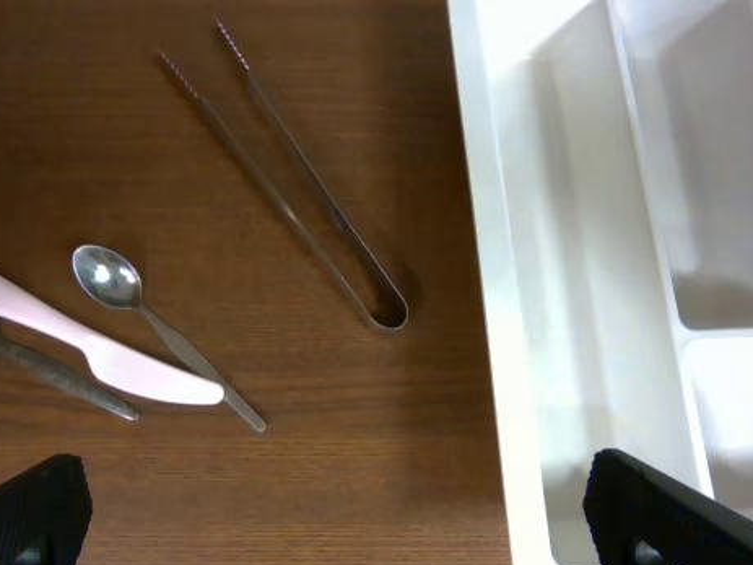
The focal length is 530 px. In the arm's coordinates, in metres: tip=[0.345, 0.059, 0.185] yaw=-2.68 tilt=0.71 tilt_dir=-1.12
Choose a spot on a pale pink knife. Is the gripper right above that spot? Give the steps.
Pale pink knife: at (124, 368)
Where the gripper would land: (334, 447)
Error right in the picture ~ -0.115 m
Error up in the picture ~ 0.040 m
Picture right, in the arm's axes = (cos(yaw), sin(yaw)) = (cos(-2.68), sin(-2.68)) = (-0.895, -0.445)
Picture up, in the arm's axes = (-sin(yaw), cos(yaw)) = (0.445, -0.895)
Move = error right * picture right + error up * picture up = -0.115 * (-0.895, -0.445) + 0.040 * (0.445, -0.895) = (0.121, 0.015) m
New position = tip + move = (0.345, 0.059) + (0.121, 0.015) = (0.466, 0.074) m
Distance to move = sqrt(0.121**2 + 0.015**2) = 0.122 m
Lined up (within 0.02 m)? 0.122 >= 0.02, so no
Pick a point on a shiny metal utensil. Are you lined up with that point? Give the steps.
Shiny metal utensil: at (389, 319)
Where the gripper would land: (334, 447)
Error right in the picture ~ 0.030 m
Error up in the picture ~ 0.070 m
Picture right, in the arm's axes = (cos(yaw), sin(yaw)) = (cos(-2.68), sin(-2.68)) = (-0.895, -0.445)
Picture up, in the arm's axes = (-sin(yaw), cos(yaw)) = (0.445, -0.895)
Move = error right * picture right + error up * picture up = 0.030 * (-0.895, -0.445) + 0.070 * (0.445, -0.895) = (0.004, -0.076) m
New position = tip + move = (0.345, 0.059) + (0.004, -0.076) = (0.349, -0.017) m
Distance to move = sqrt(0.004**2 + (-0.076)**2) = 0.076 m
Lined up (within 0.02 m)? 0.076 >= 0.02, so no
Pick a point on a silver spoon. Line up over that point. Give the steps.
Silver spoon: at (106, 274)
Where the gripper would land: (334, 447)
Error right in the picture ~ -0.123 m
Error up in the picture ~ 0.089 m
Picture right, in the arm's axes = (cos(yaw), sin(yaw)) = (cos(-2.68), sin(-2.68)) = (-0.895, -0.445)
Picture up, in the arm's axes = (-sin(yaw), cos(yaw)) = (0.445, -0.895)
Move = error right * picture right + error up * picture up = -0.123 * (-0.895, -0.445) + 0.089 * (0.445, -0.895) = (0.150, -0.025) m
New position = tip + move = (0.345, 0.059) + (0.150, -0.025) = (0.495, 0.034) m
Distance to move = sqrt(0.150**2 + (-0.025)**2) = 0.152 m
Already lined up (within 0.02 m)? 0.152 >= 0.02, so no
